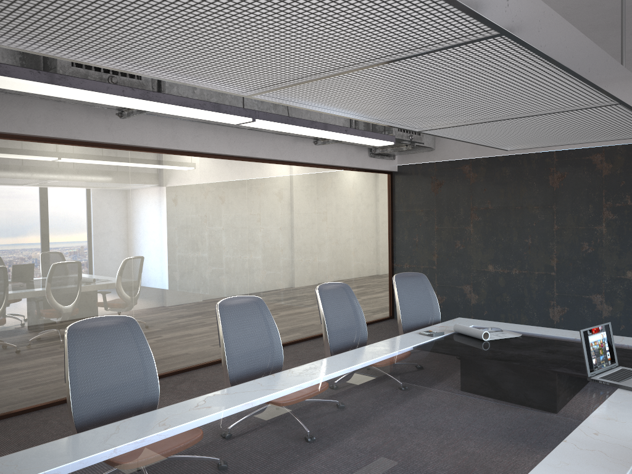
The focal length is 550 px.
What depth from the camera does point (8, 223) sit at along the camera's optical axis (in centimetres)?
472

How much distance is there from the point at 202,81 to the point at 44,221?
314cm

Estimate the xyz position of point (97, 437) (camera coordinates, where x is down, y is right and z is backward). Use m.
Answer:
(0.86, -0.93, -2.33)

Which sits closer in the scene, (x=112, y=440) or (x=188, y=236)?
(x=112, y=440)

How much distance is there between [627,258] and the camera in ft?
22.3

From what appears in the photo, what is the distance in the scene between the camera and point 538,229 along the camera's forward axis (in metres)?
7.50

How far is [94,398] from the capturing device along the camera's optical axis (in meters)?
2.71

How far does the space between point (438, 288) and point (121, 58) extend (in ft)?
23.3

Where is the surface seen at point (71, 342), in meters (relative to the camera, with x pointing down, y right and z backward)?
(0.53, -1.22, -2.72)

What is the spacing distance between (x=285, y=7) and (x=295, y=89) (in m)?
1.05

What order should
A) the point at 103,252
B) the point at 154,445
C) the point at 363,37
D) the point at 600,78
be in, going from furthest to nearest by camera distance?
the point at 103,252
the point at 600,78
the point at 154,445
the point at 363,37

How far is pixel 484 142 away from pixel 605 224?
3157 millimetres

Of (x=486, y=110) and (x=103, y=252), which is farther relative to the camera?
(x=103, y=252)

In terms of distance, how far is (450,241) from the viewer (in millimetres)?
8392

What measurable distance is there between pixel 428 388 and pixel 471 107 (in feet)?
5.38

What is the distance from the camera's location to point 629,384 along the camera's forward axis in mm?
2886

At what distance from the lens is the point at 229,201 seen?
6531 mm

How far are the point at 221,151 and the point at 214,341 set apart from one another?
2204 mm

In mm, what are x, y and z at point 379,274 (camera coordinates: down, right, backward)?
(614, 1034, -8857)

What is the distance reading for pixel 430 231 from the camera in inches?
339

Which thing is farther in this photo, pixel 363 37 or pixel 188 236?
pixel 188 236

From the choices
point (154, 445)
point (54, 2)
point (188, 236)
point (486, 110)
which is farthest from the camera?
point (188, 236)

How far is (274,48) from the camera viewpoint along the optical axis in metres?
2.06
